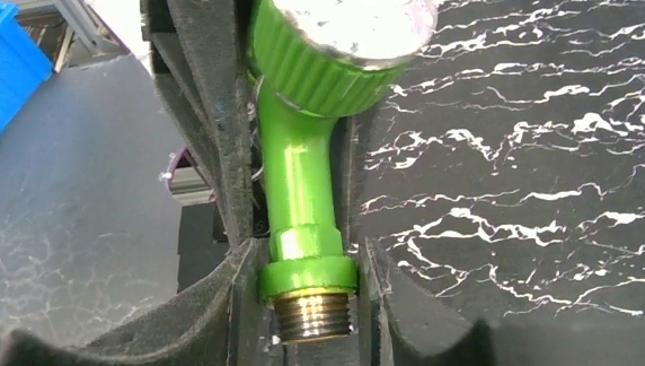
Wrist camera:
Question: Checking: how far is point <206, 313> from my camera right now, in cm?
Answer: Around 9cm

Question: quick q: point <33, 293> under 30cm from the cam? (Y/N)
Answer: N

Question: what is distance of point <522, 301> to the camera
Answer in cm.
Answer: Around 46cm

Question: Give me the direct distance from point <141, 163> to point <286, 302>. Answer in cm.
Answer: Around 57cm

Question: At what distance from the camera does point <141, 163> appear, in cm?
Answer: Around 64cm

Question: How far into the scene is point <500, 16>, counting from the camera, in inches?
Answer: Around 27in

